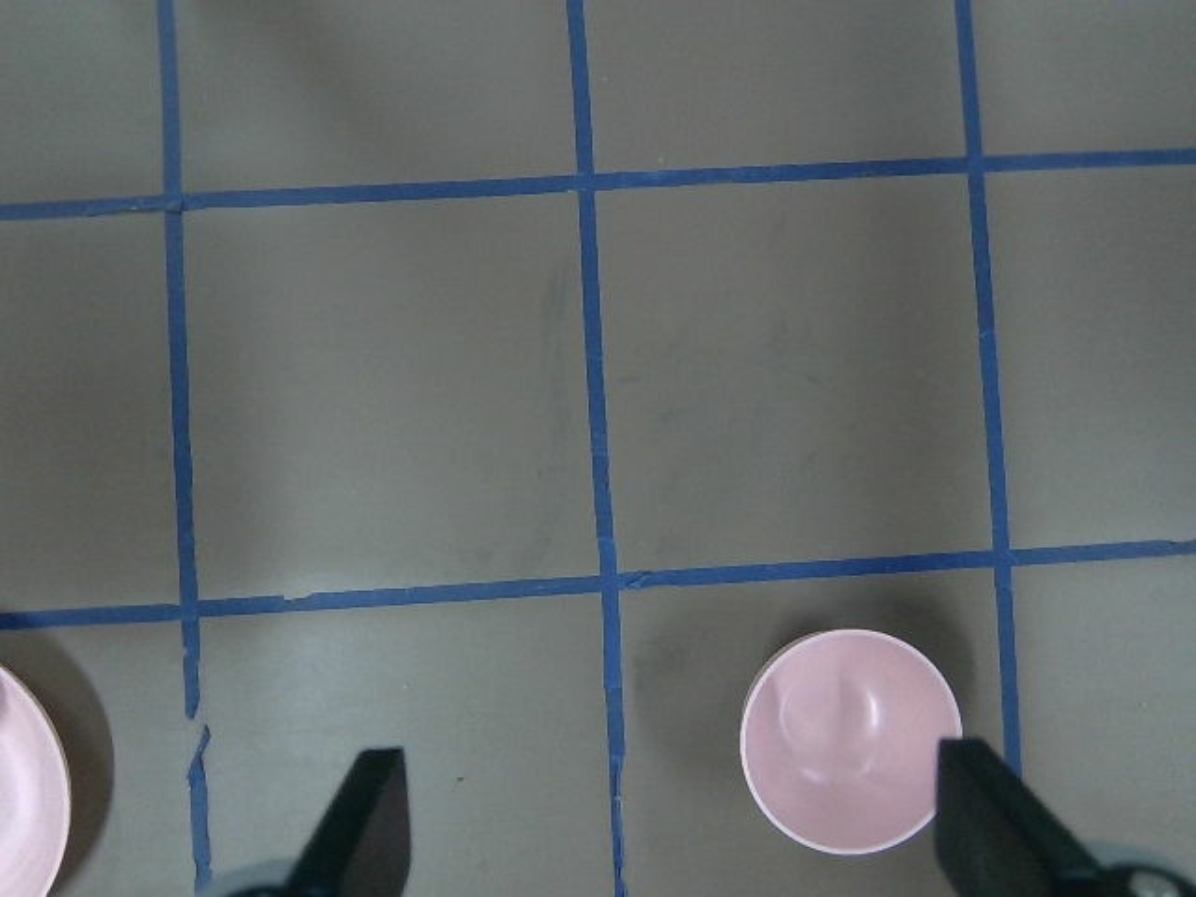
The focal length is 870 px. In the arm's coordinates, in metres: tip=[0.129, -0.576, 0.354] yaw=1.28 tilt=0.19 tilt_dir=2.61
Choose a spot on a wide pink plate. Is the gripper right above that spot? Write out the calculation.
Wide pink plate: at (849, 711)
Going straight down, the gripper lands at: (603, 596)
Gap right in the image ≈ 0.142 m
Gap up in the image ≈ -0.069 m
Image right, in the arm's axes = (cos(yaw), sin(yaw)) = (cos(1.28), sin(1.28)) = (0.287, 0.958)
Image up, in the arm's axes = (-sin(yaw), cos(yaw)) = (-0.958, 0.287)
Move = gap right · image right + gap up · image up = 0.142 · (0.287, 0.958) + (-0.069) · (-0.958, 0.287) = (0.107, 0.116) m
Target = tip + move = (0.129, -0.576) + (0.107, 0.116) = (0.236, -0.460) m
Distance to move = √(0.107² + 0.116²) = 0.158 m
Lined up (within 0.02 m)? 0.158 ≥ 0.02, so no
